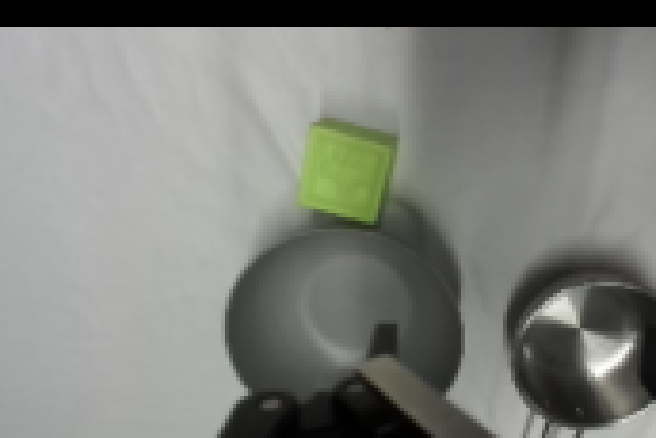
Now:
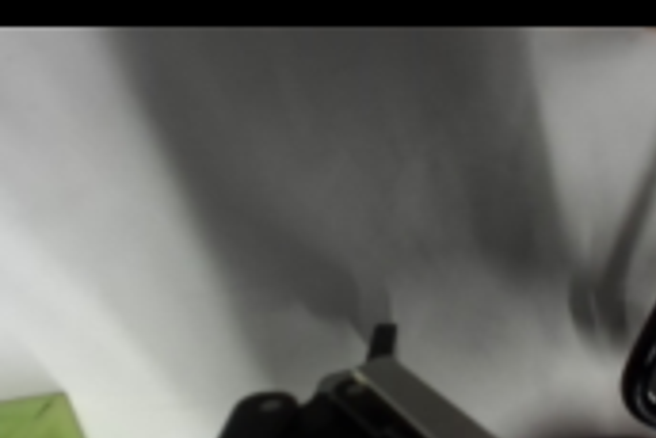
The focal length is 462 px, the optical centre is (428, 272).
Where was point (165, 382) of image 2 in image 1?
[435, 149]
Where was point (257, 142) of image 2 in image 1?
[520, 65]
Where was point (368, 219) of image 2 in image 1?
[545, 113]
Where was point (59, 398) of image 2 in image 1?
[396, 137]
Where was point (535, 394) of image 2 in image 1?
[577, 227]
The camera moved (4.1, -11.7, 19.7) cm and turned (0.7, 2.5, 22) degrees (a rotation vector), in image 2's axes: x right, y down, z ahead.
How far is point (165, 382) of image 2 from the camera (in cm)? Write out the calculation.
Match in image 1: (435, 149)
Lens distortion: small
Corrected for the turn = (435, 149) rotated by (-0.7, -2.5, -22) degrees = (370, 165)
Parallax in y = 165 − 382 = -217 px
Pixels from centre = 165 − 272 = -107 px
Depth = (focal length × move down − pixels from centre × move ahead) ÷ parallax = (462 × (-11.7) − (-107) × 19.7) ÷ (-217) = (-5405.4 − (-2107.9)) ÷ (-217) = -3297.5 ÷ (-217) = 15.2 cm
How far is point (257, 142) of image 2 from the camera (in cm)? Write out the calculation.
Match in image 1: (520, 65)
Lens distortion: small
Corrected for the turn = (520, 65) rotated by (-0.7, -2.5, -22) degrees = (417, 57)
Parallax in x = 417 − 257 = 160 px
Pixels from centre = 417 − 428 = -11 px
Depth = (focal length × move right − pixels from centre × move ahead) ÷ parallax = (462 × 4.1 − (-11) × 19.7) ÷ 160 = (1894.2 − (-216.7)) ÷ 160 = 2110.9 ÷ 160 = 13.2 cm
